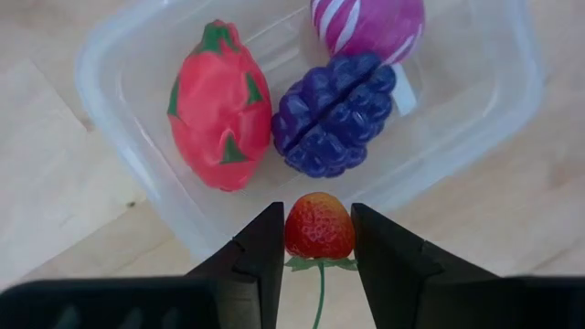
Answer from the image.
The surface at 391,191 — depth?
18.5 cm
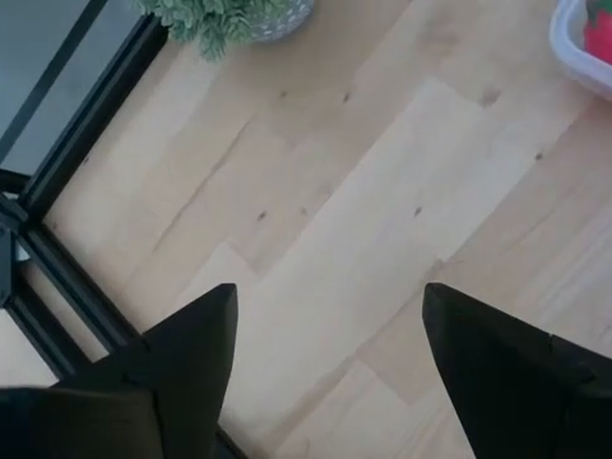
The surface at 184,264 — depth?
34.1 cm
